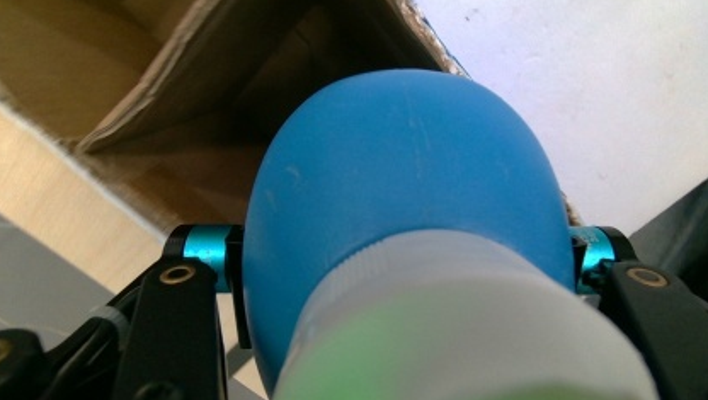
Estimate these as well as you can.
Question: Nearer to camera: point (x=606, y=133), or point (x=65, y=135)?
Answer: Should be point (x=65, y=135).

Question: Nearer to camera: point (x=266, y=342), or point (x=39, y=55)?
Answer: Should be point (x=266, y=342).

Question: Nearer to camera: point (x=342, y=262), or point (x=67, y=57)?
Answer: Should be point (x=342, y=262).

Question: Depth of point (x=581, y=111) from the viewer?
Answer: Estimated at 27.0 cm.

